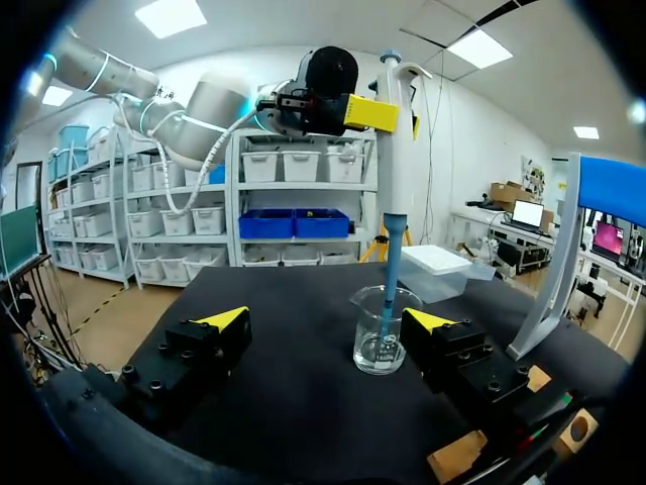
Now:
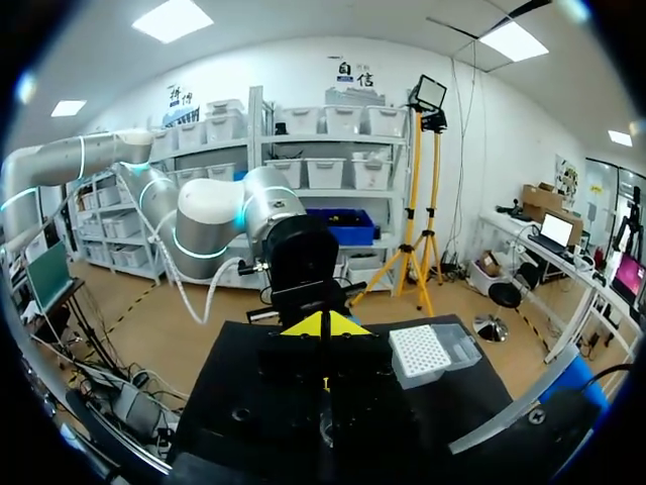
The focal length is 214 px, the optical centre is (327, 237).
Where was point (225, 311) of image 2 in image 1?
hidden
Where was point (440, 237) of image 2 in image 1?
[414, 232]
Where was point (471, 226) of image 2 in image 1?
[443, 226]
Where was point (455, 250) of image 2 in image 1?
hidden
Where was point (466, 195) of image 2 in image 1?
[436, 194]
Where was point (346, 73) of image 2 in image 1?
hidden
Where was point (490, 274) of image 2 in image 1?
hidden
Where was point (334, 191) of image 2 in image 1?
[309, 184]
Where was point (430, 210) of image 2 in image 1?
hidden
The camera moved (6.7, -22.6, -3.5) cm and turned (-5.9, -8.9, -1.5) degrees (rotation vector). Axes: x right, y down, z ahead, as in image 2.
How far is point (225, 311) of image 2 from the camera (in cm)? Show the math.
Same point in image 1: hidden, so can't triangulate
Estimated depth: about 160.9 cm
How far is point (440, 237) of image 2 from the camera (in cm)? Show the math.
Same point in image 1: (414, 232)
Lens distortion: too large to triangulate
Estimated depth: about 223.6 cm
